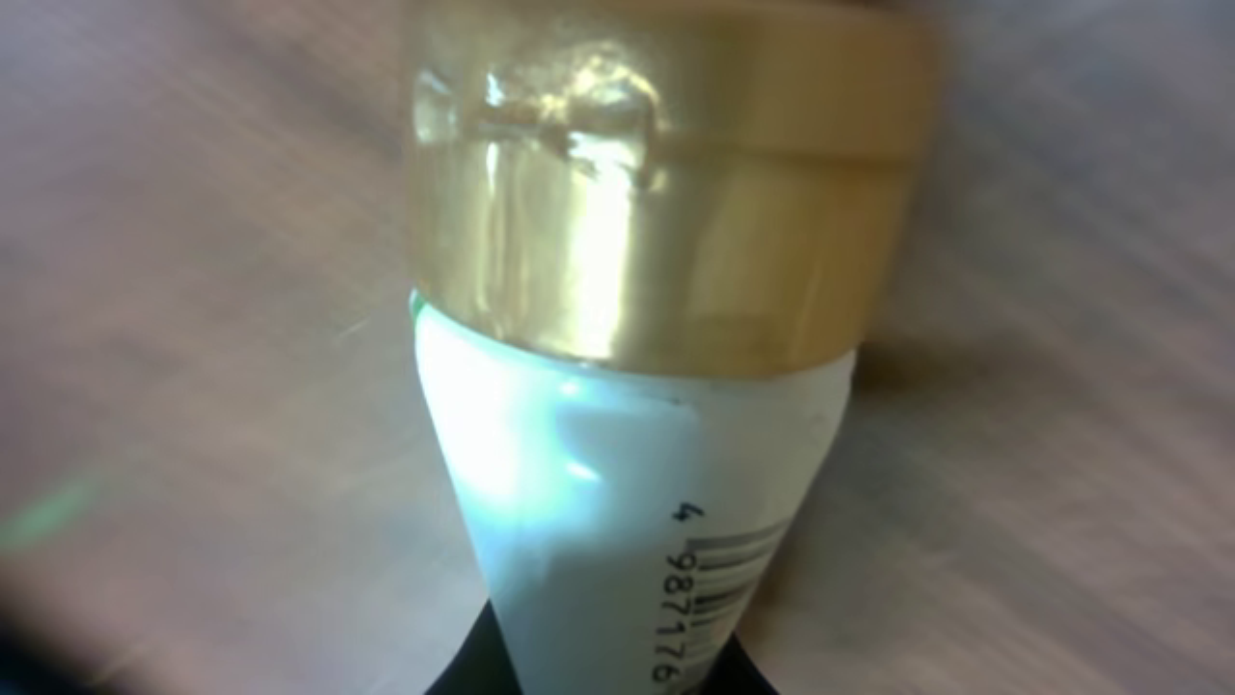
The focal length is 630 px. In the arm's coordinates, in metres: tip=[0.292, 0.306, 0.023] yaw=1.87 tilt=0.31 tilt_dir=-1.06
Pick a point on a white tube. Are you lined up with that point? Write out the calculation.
White tube: pixel (653, 549)
Spot straight below the gripper: (659, 454)
Error right in the image ≈ 0.009 m
Error up in the image ≈ 0.018 m, after correcting for the viewing angle (in raw pixels, the point is below the landing spot)
Image right, in the arm's axes = (cos(yaw), sin(yaw)) = (cos(1.87), sin(1.87)) = (-0.295, 0.956)
Image up, in the arm's axes = (-sin(yaw), cos(yaw)) = (-0.956, -0.295)
Move = error right × image right + error up × image up = 0.009 × (-0.295, 0.956) + 0.018 × (-0.956, -0.295) = (-0.020, 0.003) m
New position = tip + move = (0.292, 0.306) + (-0.020, 0.003) = (0.272, 0.309) m
Length of the move = √((-0.020)² + 0.003²) = 0.02022 m
Lined up (within 0.02 m)? 0.02022 ≥ 0.02, so no
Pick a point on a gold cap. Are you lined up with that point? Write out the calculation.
Gold cap: pixel (666, 145)
Spot straight below the gripper: (659, 454)
Error right in the image ≈ 0.001 m
Error up in the image ≈ 0.059 m
Image right, in the arm's axes = (cos(yaw), sin(yaw)) = (cos(1.87), sin(1.87)) = (-0.295, 0.956)
Image up, in the arm's axes = (-sin(yaw), cos(yaw)) = (-0.956, -0.295)
Move = error right × image right + error up × image up = 0.001 × (-0.295, 0.956) + 0.059 × (-0.956, -0.295) = (-0.057, -0.016) m
New position = tip + move = (0.292, 0.306) + (-0.057, -0.016) = (0.235, 0.290) m
Length of the move = √((-0.057)² + (-0.016)²) = 0.059 m
Lined up (within 0.02 m)? 0.059 ≥ 0.02, so no
